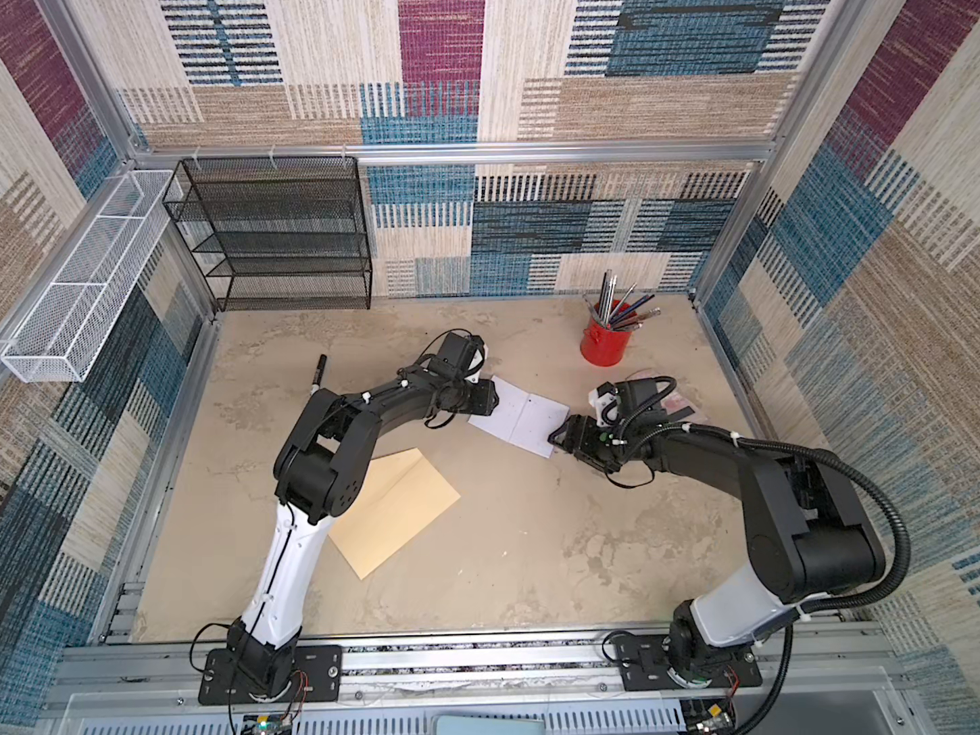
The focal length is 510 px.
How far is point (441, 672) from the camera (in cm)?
76.2
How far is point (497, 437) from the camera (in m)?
0.995
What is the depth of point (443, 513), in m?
0.904
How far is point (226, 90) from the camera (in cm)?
86.9
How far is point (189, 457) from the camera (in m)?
0.976
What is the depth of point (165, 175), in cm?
90.6
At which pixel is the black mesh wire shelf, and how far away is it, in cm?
(261, 228), 110.9 cm
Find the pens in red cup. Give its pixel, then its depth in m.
(618, 312), 1.069 m
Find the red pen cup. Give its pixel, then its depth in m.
(602, 344), 1.066 m
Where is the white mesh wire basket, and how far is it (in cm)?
(63, 335), 71.6 cm
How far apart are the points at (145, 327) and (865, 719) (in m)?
1.335
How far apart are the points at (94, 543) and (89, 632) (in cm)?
13.9
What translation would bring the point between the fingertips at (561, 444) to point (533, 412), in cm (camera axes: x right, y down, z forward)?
-3.8, -5.0, 7.3
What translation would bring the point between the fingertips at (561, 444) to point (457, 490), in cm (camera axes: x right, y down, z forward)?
-19.6, 7.5, -3.9
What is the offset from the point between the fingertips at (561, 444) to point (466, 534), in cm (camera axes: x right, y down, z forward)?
-18.2, 13.9, -8.0
